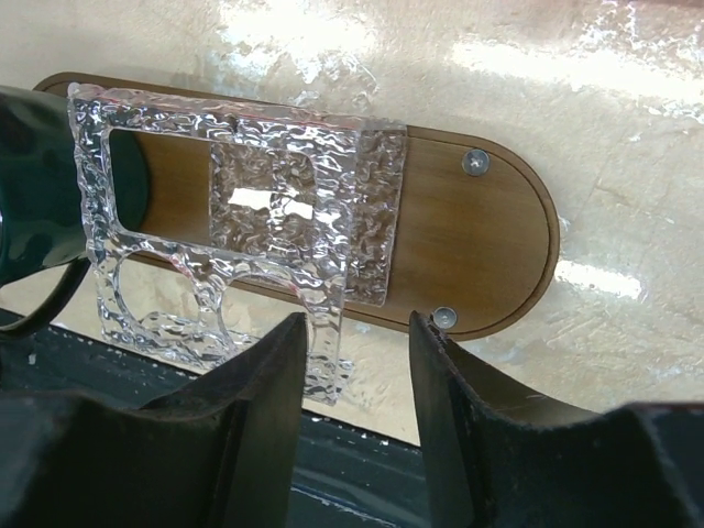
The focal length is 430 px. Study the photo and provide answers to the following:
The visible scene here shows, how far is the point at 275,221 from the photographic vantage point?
0.731 ft

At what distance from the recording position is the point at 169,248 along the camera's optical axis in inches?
5.86

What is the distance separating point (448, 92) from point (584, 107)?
2.46 inches

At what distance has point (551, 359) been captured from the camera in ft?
0.770

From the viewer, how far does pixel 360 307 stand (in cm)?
22.8

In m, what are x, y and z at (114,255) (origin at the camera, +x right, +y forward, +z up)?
(-0.091, 0.158, 0.006)

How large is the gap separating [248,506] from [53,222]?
0.560ft

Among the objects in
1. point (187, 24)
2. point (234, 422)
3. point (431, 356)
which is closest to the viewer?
point (234, 422)

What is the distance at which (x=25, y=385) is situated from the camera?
1.169 ft

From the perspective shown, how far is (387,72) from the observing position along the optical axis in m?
0.215

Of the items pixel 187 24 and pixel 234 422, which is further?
pixel 187 24

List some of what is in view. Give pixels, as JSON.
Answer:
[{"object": "clear rippled plastic holder", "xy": [252, 209]}]

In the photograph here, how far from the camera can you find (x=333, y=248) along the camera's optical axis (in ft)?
0.443

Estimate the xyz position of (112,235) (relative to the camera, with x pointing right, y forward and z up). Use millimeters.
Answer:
(-90, 156, 13)

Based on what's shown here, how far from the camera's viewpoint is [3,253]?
0.556 ft

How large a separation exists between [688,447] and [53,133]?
0.230 metres

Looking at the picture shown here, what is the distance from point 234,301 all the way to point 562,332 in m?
0.196

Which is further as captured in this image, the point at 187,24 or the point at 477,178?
the point at 187,24
